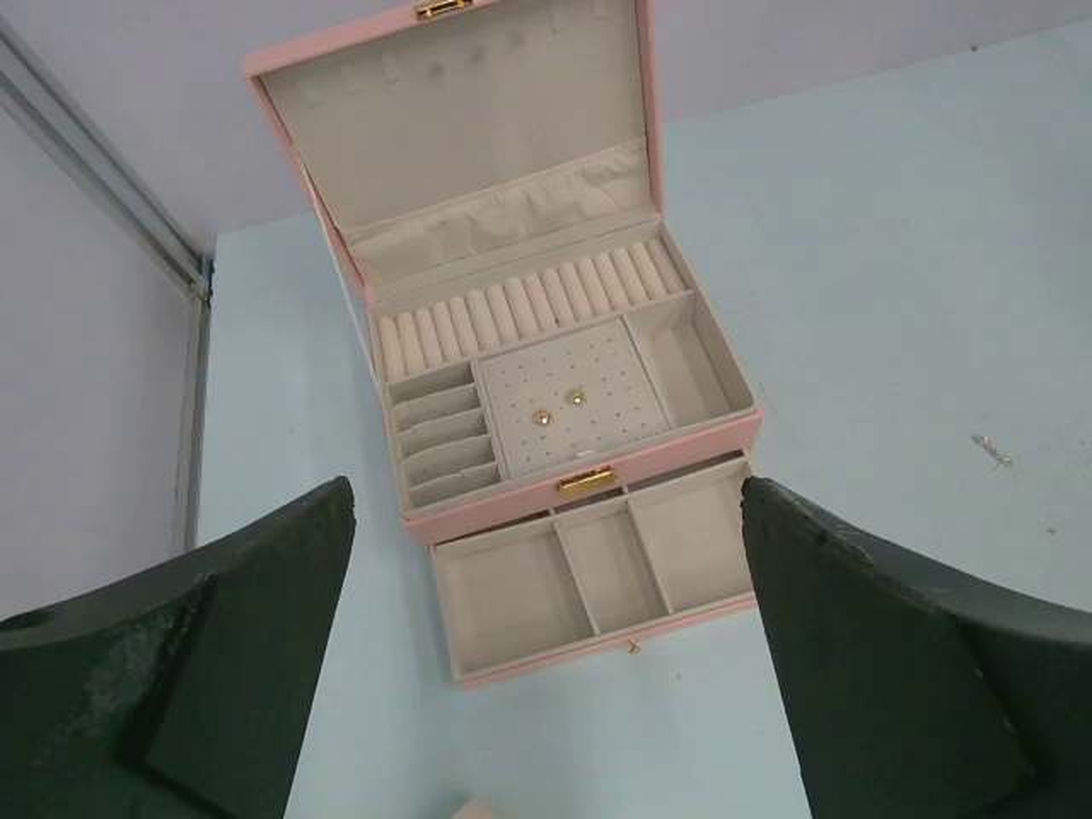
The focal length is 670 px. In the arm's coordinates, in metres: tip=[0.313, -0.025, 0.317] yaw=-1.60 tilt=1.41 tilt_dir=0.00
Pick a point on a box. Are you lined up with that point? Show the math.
Box: at (471, 144)
Where the gripper would land, going straight down: (619, 690)
Error right in the image ~ -0.069 m
Error up in the image ~ 0.306 m
Image right, in the arm's axes = (cos(yaw), sin(yaw)) = (cos(-1.60), sin(-1.60)) = (-0.029, -1.000)
Image up, in the arm's axes = (-sin(yaw), cos(yaw)) = (1.000, -0.029)
Move = error right * image right + error up * image up = -0.069 * (-0.029, -1.000) + 0.306 * (1.000, -0.029) = (0.308, 0.060) m
Target = tip + move = (0.313, -0.025) + (0.308, 0.060) = (0.621, 0.035) m
Length of the move = sqrt(0.308**2 + 0.060**2) = 0.314 m
Lined up (within 0.02 m)? 0.314 >= 0.02, so no
